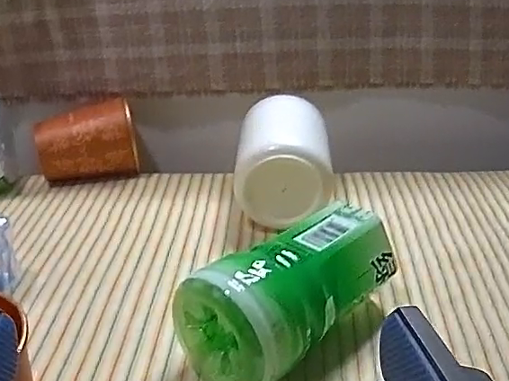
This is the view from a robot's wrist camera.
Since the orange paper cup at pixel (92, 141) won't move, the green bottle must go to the left in the image to meet it.
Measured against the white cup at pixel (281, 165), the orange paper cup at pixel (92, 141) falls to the left in the image.
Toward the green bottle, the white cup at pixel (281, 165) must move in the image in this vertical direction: down.
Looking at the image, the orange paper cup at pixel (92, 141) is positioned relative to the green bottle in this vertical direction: up.
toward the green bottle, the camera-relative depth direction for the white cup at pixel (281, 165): closer
